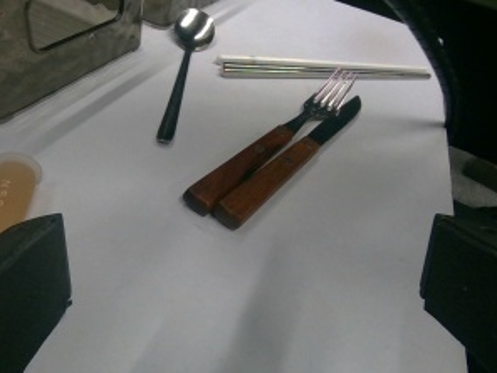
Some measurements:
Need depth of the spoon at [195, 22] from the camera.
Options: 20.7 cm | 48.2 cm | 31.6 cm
31.6 cm
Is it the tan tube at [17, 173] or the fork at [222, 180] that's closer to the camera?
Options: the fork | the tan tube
the tan tube
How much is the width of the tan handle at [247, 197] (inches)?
0.6 in
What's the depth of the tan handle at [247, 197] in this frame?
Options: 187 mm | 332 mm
187 mm
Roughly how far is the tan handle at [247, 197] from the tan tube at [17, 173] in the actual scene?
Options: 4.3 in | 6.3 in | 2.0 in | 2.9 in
4.3 in
